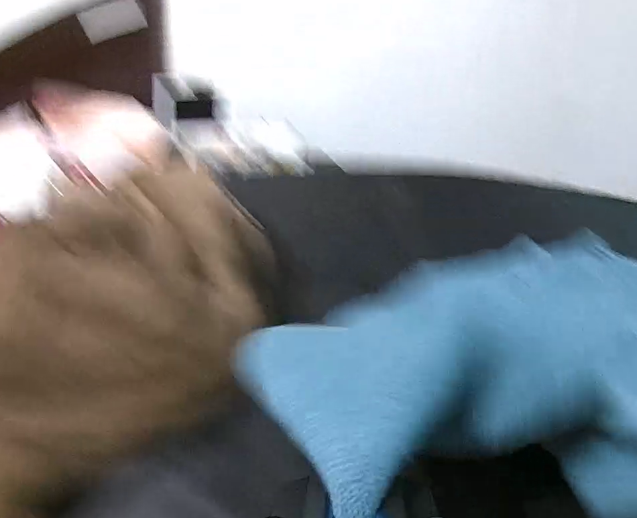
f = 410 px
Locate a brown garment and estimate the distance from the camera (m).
(x=58, y=369), 0.20m
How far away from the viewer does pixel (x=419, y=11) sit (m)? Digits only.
0.89
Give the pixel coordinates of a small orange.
no small orange in view
